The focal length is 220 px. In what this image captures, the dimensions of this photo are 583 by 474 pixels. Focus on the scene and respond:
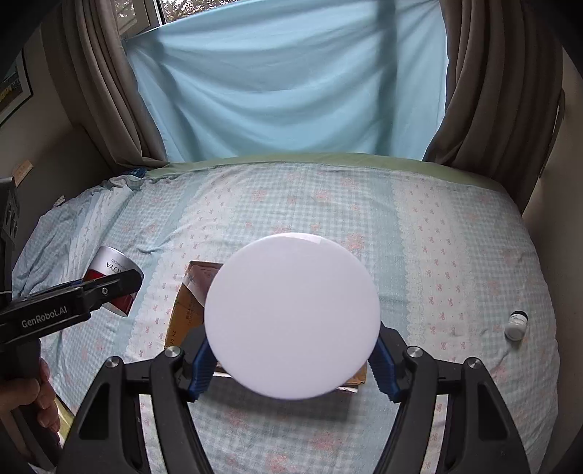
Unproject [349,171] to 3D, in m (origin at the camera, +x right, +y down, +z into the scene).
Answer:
(0.166, -0.227, 0.602)

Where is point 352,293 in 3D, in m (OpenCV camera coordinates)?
(0.022, 0.015, 0.077)

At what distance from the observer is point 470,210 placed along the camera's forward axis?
465 millimetres

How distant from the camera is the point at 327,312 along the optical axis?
0.244 ft

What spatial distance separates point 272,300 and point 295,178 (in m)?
0.582

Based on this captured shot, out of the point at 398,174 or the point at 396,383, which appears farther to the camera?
the point at 398,174

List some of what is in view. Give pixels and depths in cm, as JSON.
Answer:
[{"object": "bedsheet", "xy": [437, 237], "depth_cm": 44.4}, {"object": "white lid", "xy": [292, 314], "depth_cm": 7.5}]

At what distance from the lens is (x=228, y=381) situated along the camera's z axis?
34.6 cm

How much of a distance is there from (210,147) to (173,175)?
316mm

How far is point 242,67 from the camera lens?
62.5 cm

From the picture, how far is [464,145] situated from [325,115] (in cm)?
52.8

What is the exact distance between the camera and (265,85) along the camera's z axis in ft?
2.244

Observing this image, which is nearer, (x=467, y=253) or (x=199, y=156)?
(x=467, y=253)

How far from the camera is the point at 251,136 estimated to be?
35.16 inches

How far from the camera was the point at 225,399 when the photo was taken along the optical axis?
0.324 meters

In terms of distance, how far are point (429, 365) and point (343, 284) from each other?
4.6 centimetres

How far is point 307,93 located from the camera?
27.23 inches

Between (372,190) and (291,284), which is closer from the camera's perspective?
(291,284)
